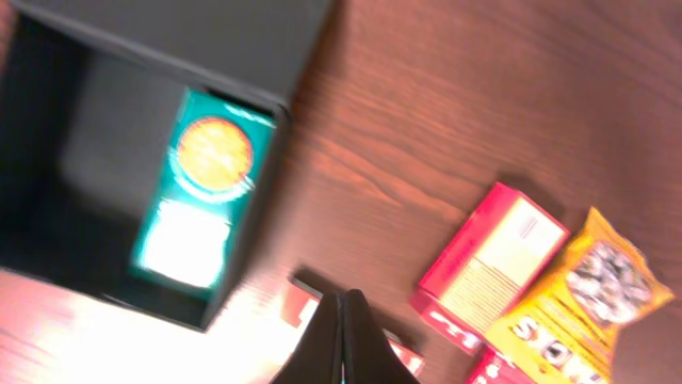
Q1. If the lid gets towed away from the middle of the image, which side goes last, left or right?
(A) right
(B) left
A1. A

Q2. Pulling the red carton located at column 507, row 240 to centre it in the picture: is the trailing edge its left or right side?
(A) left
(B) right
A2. B

